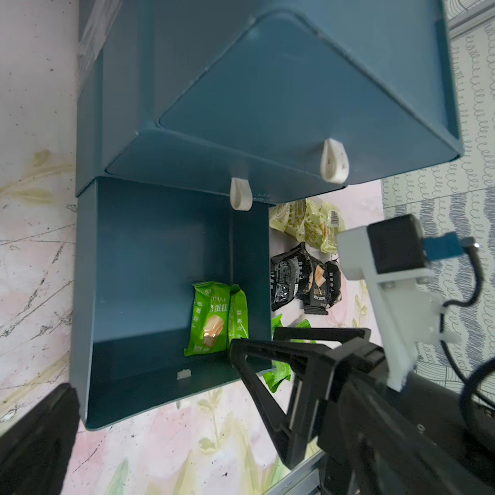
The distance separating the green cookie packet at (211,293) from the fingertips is 20.4 cm.
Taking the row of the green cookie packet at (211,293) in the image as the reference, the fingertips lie below it.
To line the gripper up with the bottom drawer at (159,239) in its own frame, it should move 5.3 cm to the left and 4.1 cm down.
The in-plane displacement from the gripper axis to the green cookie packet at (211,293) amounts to 0.1 cm to the right and 9.4 cm down.
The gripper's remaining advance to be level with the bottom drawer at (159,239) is 19.5 cm.
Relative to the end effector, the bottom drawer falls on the left.
